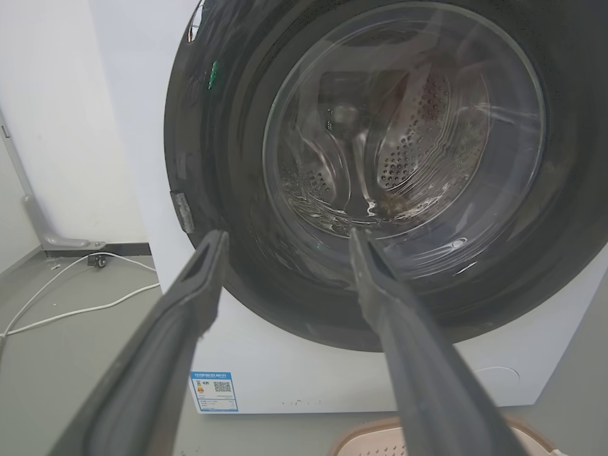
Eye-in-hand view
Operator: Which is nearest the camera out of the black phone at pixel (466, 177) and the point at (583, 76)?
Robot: I can't tell, because I don't see any black phone.
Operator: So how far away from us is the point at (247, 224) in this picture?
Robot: 36.2 centimeters
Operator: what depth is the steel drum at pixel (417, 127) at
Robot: 37.9 centimeters
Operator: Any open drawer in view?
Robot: no
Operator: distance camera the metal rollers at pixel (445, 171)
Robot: I can't find the metal rollers in this picture.
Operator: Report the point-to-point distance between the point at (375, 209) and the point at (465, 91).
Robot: 17.7 centimeters
